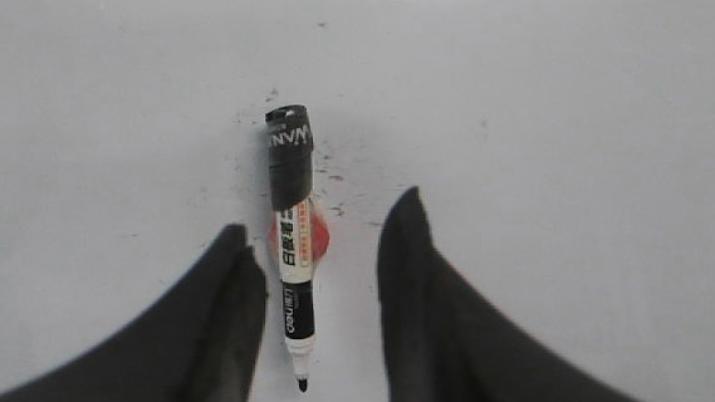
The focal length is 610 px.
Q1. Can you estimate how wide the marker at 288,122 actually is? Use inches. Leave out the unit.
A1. 0.7

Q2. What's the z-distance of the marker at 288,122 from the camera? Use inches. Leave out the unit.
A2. 10.5

